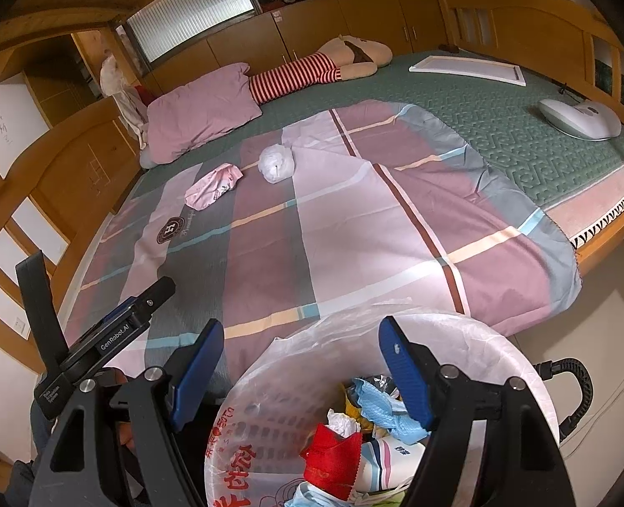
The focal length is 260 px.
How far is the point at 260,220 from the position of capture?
0.415m

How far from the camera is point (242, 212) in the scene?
1.482 ft

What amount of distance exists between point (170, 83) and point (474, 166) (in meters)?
1.591

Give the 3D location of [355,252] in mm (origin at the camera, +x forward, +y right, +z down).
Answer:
(310, 53, -2)

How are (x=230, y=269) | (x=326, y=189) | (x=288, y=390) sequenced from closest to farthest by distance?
1. (x=288, y=390)
2. (x=230, y=269)
3. (x=326, y=189)

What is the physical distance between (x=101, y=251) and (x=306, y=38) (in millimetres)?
1426

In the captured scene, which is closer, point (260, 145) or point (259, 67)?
point (260, 145)

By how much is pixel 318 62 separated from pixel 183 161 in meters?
0.727

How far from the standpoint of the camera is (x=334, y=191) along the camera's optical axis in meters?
0.404

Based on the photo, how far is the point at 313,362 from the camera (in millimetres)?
223

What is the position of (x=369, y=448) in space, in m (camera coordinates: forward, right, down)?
(0.214, 0.065, 0.211)

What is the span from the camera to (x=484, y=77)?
0.619 metres

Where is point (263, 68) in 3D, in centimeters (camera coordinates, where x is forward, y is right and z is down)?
(115.8, -26.9, -105.4)

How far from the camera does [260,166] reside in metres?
0.460

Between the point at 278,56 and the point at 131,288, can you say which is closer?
the point at 131,288

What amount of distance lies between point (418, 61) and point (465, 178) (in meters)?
1.080

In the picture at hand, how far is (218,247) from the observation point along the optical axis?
0.406 m

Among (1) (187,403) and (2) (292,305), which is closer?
(1) (187,403)

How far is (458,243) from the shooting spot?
0.885 ft

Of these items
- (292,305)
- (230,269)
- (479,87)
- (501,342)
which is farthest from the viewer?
(479,87)

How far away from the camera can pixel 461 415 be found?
5.3cm

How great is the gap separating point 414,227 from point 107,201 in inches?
40.81

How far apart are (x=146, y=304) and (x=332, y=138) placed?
19.71 inches
